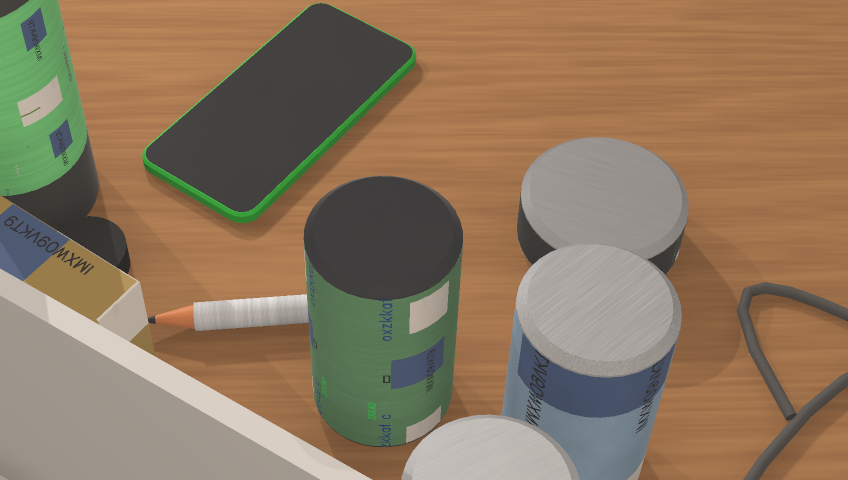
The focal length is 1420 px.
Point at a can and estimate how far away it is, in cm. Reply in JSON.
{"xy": [383, 307], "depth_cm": 57.3}
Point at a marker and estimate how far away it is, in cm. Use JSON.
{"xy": [237, 313], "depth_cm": 69.2}
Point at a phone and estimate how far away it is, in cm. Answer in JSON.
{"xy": [279, 112], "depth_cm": 78.5}
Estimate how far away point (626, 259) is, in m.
0.58
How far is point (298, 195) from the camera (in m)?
0.76
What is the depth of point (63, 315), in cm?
49.5
